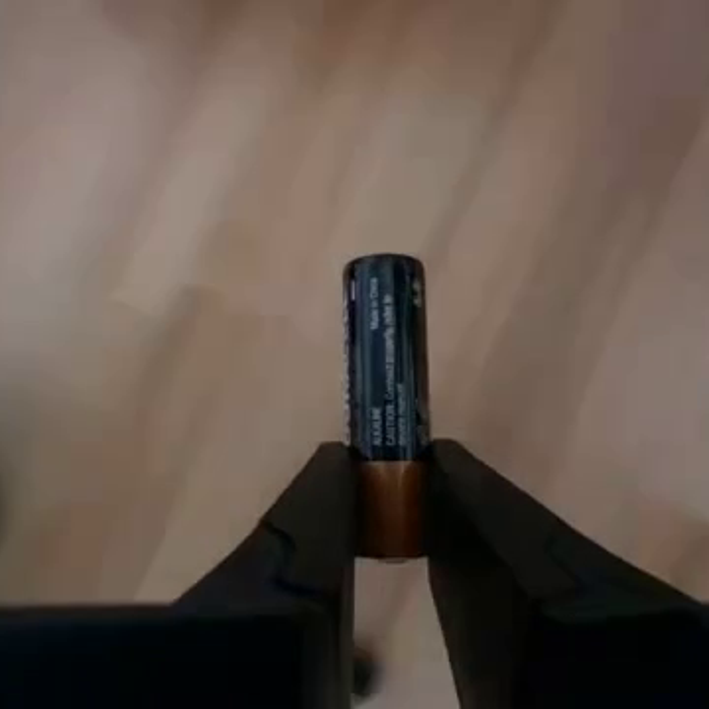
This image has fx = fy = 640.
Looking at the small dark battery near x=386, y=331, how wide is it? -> 1.3 cm
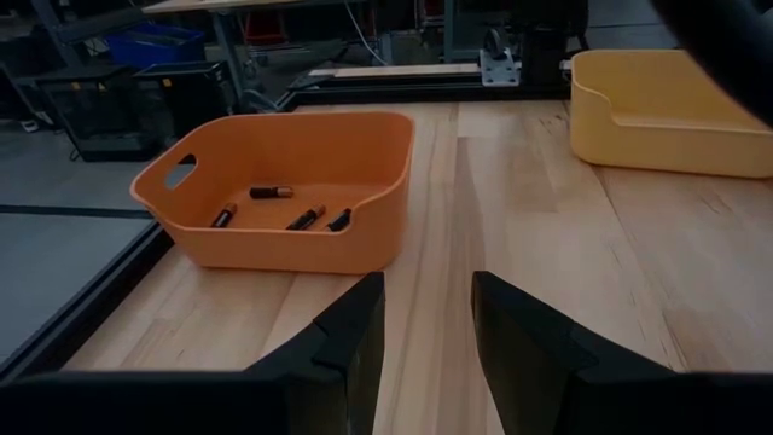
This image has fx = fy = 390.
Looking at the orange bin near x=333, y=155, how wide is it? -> 20.2 cm
